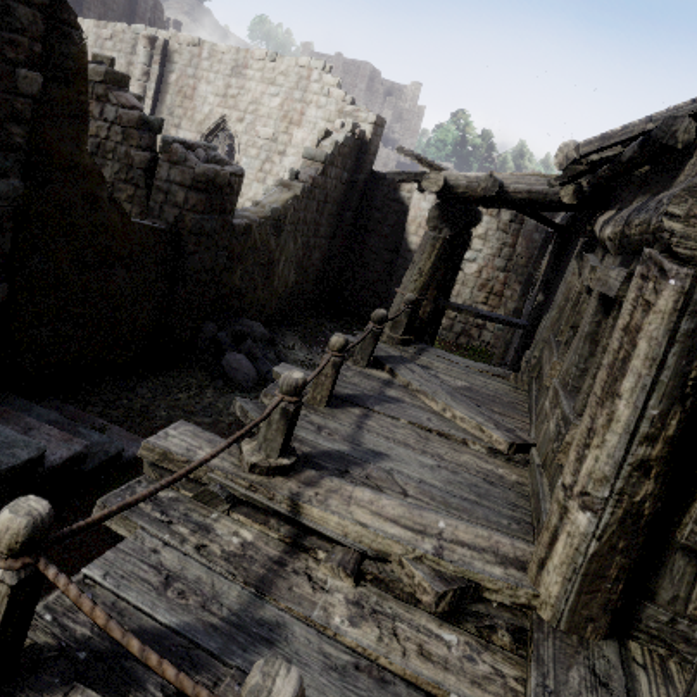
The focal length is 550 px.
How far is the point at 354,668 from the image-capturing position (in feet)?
10.3

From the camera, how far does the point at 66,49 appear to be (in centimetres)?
709

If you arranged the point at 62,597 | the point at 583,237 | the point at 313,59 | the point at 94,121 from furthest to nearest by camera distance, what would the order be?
1. the point at 313,59
2. the point at 94,121
3. the point at 583,237
4. the point at 62,597

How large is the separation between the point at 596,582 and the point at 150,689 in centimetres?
241

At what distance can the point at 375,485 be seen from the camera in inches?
180

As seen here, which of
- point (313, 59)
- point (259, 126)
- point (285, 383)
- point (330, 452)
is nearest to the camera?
point (285, 383)

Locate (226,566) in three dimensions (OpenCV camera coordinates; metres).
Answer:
(-0.74, 1.28, 3.54)

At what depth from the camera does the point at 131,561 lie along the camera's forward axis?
3.32 m

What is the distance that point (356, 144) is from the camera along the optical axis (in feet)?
62.0

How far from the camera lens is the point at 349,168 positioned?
19.1 metres

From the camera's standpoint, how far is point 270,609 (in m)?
3.34

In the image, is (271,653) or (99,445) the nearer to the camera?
(271,653)

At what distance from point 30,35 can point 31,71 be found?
0.43 meters

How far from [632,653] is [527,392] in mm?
4555

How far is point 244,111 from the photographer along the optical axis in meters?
20.6

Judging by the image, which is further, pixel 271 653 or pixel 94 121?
pixel 94 121

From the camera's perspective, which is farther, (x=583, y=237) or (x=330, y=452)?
(x=583, y=237)

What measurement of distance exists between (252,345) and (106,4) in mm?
28565

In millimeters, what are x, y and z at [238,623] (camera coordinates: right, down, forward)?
(-590, 1427, 3161)

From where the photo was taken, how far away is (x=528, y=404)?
7.36 metres

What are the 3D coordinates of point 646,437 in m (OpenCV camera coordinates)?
(1.65, 0.47, 3.25)

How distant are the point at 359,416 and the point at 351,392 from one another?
571 mm

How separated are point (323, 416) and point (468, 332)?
1725cm
